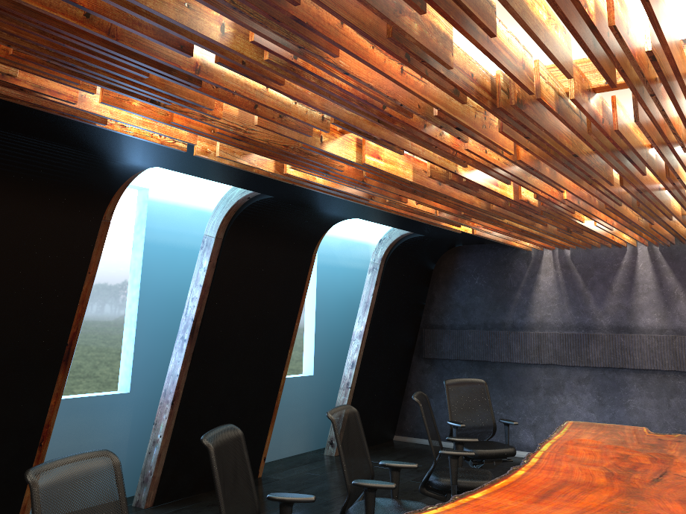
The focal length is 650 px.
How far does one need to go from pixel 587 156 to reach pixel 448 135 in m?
1.10

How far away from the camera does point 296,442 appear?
9.71 metres

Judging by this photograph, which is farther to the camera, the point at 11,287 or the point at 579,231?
the point at 579,231

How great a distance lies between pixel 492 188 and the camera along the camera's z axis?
5327 millimetres

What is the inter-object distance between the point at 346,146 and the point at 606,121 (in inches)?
65.9

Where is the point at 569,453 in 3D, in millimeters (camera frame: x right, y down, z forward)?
(1869, 1601, 5651)

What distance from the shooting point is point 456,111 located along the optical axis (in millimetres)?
3422

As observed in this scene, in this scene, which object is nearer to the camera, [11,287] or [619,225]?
[11,287]

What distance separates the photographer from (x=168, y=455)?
6.97 m

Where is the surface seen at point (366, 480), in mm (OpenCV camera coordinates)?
(159, 1470, 4609)

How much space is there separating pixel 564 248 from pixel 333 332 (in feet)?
12.3

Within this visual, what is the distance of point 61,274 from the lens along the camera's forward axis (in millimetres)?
5458

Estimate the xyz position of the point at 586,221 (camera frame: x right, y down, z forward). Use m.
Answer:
(2.73, -0.40, 7.30)

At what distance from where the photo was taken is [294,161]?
177 inches

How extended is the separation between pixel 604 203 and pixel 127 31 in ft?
15.9

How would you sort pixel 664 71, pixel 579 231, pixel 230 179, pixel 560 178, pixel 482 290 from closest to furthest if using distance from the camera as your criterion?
1. pixel 664 71
2. pixel 560 178
3. pixel 230 179
4. pixel 579 231
5. pixel 482 290

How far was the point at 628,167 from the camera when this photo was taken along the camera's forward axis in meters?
4.49

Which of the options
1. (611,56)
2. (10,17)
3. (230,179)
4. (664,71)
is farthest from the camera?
(230,179)

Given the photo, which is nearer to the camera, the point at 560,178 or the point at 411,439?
the point at 560,178

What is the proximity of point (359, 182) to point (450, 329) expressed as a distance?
19.3 feet

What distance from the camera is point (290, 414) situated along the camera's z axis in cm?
960

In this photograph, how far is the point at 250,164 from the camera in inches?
183

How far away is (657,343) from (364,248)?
474 cm
